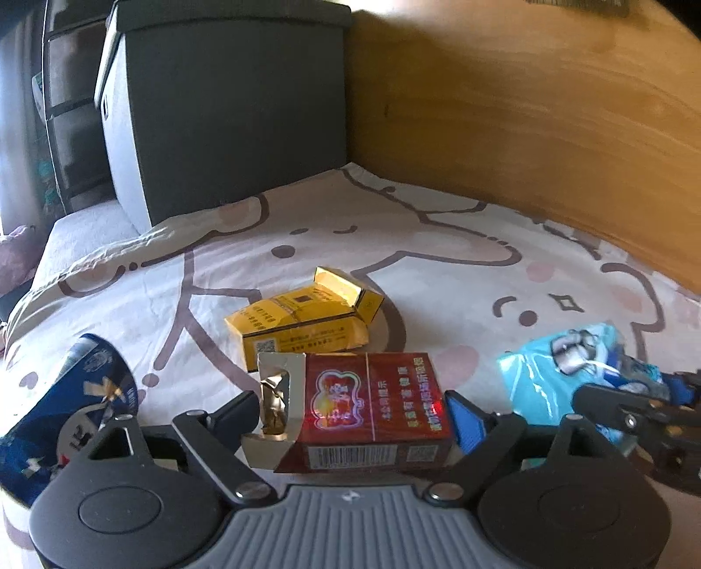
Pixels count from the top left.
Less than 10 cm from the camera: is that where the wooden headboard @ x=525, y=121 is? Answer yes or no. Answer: No
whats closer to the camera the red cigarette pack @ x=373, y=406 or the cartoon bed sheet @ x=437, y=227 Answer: The red cigarette pack
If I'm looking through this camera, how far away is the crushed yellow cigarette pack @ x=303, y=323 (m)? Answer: ~0.189 m
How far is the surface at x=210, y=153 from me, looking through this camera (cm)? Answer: ~36.0 cm
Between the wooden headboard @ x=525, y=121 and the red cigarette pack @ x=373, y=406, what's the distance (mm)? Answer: ~394 mm
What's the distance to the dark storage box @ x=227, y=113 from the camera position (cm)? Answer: ~34.5 cm
